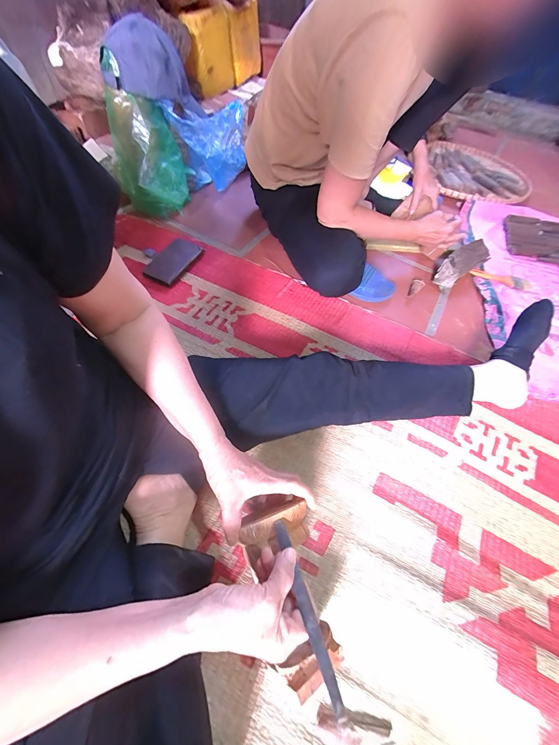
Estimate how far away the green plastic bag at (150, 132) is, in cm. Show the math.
Endpoints: (105, 45), (163, 218)
Physical size ~ 44.7 cm
Size in pixels = sqrt((163 - 105)**2 + (218 - 45)**2) = 182 px
Focal length ~ 290 px
Distance from the camera = focal length * physical size / size in pixels = 290 * 44.7 / 182 = 71.2 cm
